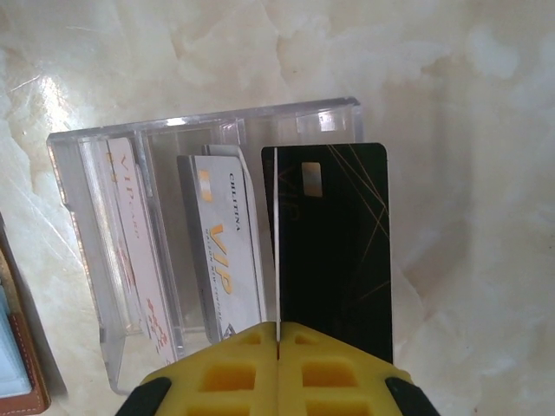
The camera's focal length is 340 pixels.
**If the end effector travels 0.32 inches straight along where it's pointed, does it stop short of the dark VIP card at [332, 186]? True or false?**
true

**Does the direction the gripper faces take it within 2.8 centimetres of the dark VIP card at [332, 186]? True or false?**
false

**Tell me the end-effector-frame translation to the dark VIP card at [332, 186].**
right by 0.6 inches, up by 1.5 inches, forward by 0.8 inches

